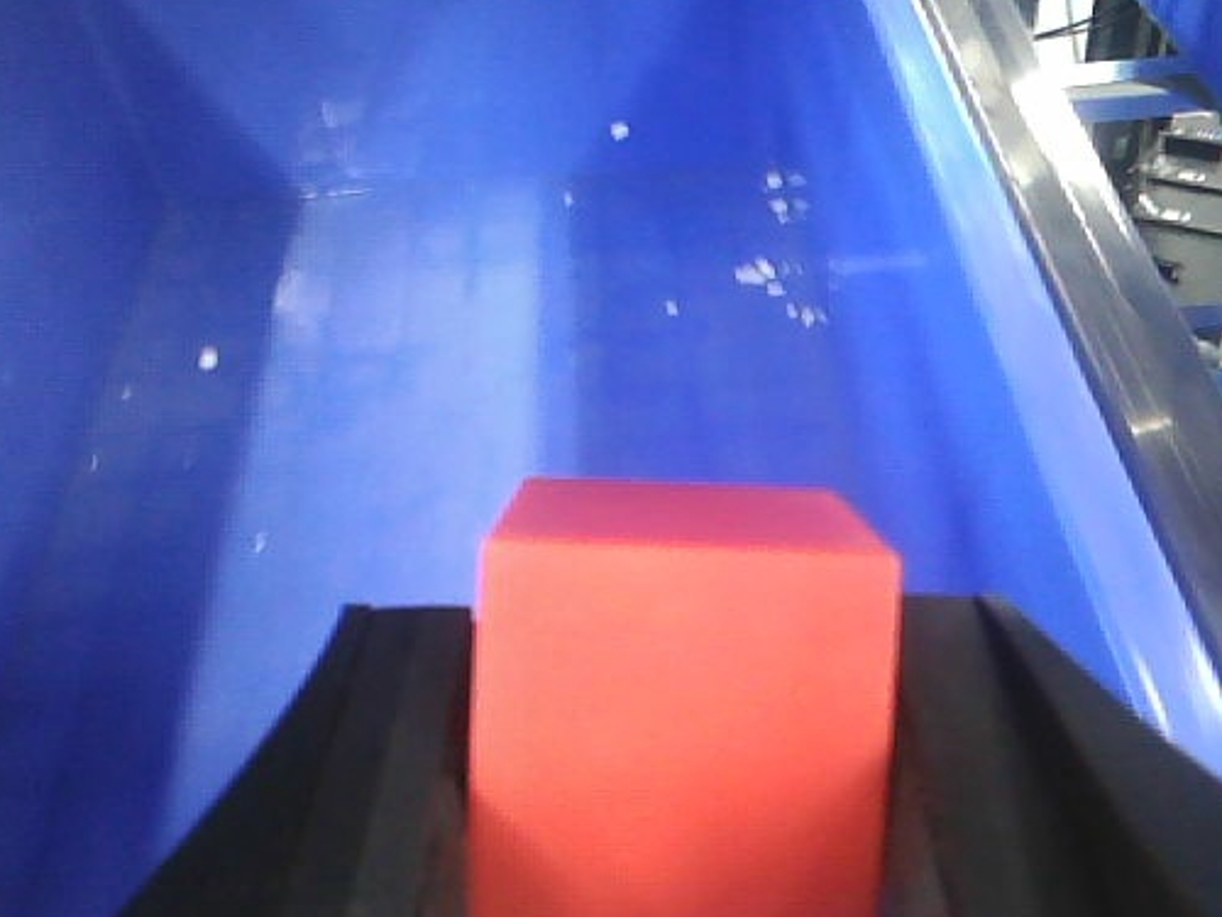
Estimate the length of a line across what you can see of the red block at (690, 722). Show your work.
Actual size ≈ 3.4 cm
Edge pixels: (472, 714), (893, 731)
Size in the image = √((893 - 472)² + (731 - 714)²) = 421 px
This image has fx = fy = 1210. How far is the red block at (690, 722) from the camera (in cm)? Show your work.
Distance = focal length · actual size / size in the image = 1210 · 3.4 / 421 = 9.8 cm
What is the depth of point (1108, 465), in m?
0.26
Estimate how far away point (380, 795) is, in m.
0.08
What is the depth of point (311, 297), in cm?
55.5
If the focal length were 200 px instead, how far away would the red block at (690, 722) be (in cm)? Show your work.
Distance = focal length · actual size / size in the image = 200 · 3.4 / 421 = 1.6 cm
